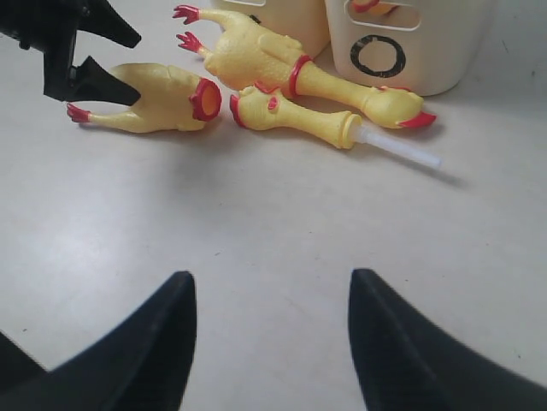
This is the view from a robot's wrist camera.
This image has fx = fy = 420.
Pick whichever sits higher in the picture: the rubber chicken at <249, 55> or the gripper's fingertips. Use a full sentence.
The rubber chicken at <249, 55> is higher in the picture.
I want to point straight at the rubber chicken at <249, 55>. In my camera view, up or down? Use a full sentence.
Going by the hand-eye camera, the hand must shift toward the rubber chicken at <249, 55> up.
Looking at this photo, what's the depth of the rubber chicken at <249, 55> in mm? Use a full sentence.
The distance between the lens and the rubber chicken at <249, 55> is 496 mm.
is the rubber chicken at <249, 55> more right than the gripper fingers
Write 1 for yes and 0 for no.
0
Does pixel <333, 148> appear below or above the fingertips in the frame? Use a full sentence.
In the frame, pixel <333, 148> is above the fingertips.
